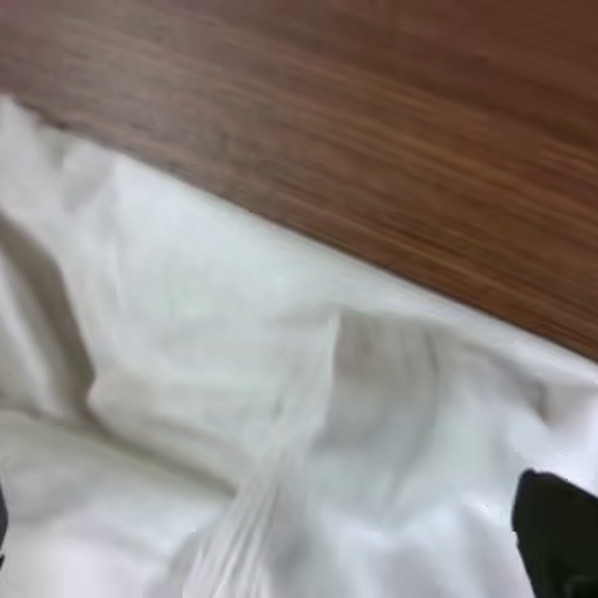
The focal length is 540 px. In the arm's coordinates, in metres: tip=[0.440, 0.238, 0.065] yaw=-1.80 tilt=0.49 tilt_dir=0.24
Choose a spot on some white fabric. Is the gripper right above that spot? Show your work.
White fabric: pixel (245, 382)
Going straight down, the gripper lands at: (324, 413)
Gap right in the image ~ -0.026 m
Gap up in the image ~ 0.008 m
Image right, in the arm's axes = (cos(yaw), sin(yaw)) = (cos(-1.80), sin(-1.80)) = (-0.227, -0.974)
Image up, in the arm's axes = (-sin(yaw), cos(yaw)) = (0.974, -0.227)
Move = gap right * image right + gap up * image up = -0.026 * (-0.227, -0.974) + 0.008 * (0.974, -0.227) = (0.014, 0.024) m
New position = tip + move = (0.440, 0.238) + (0.014, 0.024) = (0.454, 0.262) m
Length of the move = sqrt(0.014**2 + 0.024**2) = 0.028 m
Lined up (within 0.02 m)? 0.028 >= 0.02, so no
